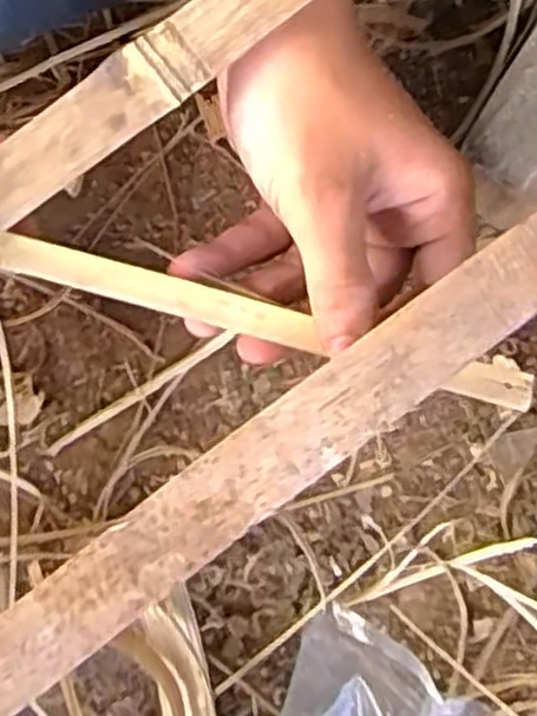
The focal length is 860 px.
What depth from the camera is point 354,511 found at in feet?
1.117

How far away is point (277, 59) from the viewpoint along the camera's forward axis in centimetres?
24.7

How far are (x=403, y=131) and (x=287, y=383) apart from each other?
0.124m

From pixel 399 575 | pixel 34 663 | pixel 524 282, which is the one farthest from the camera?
pixel 399 575

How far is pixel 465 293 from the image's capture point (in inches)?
9.46

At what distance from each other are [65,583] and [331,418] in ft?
0.296

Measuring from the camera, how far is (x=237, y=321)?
0.265 metres

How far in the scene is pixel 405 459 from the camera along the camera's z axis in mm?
340

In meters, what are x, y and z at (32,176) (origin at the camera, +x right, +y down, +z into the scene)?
(-0.069, -0.053, 0.251)

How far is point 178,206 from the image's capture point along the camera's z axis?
343mm

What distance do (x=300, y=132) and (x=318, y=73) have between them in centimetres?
1.9

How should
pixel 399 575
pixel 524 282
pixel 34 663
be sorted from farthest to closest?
1. pixel 399 575
2. pixel 34 663
3. pixel 524 282

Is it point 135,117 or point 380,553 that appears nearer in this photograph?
point 135,117

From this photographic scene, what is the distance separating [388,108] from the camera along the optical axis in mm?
251

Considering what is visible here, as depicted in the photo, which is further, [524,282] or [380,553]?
[380,553]

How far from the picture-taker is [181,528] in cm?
25.7

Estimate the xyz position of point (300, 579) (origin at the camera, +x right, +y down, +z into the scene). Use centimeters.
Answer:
(1.3, 8.2, 34.0)

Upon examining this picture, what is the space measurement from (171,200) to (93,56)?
69 mm

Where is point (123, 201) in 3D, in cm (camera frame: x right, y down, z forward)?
(-5.9, -6.4, 34.8)

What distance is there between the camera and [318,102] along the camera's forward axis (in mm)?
245

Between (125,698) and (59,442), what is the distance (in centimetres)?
9.6

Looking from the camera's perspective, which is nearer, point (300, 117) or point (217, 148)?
point (300, 117)

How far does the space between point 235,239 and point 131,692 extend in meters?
0.175
